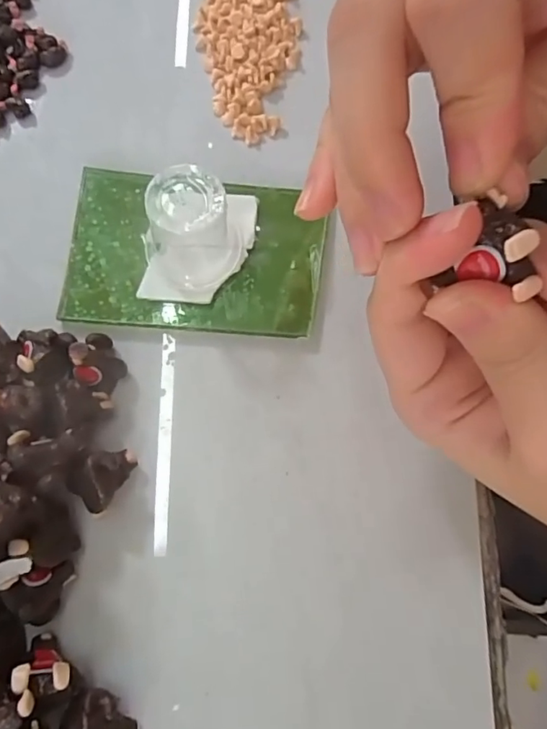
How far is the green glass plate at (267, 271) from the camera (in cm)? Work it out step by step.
Endpoints: (70, 242), (321, 271)
Physical size ≈ 10.4 cm
Size in pixels = √((321 − 70)² + (271 − 242)²) = 253 px
Focal length ≈ 530 px
Depth = focal length × physical size / size in pixels = 530 × 10.4 / 253 = 21.8 cm
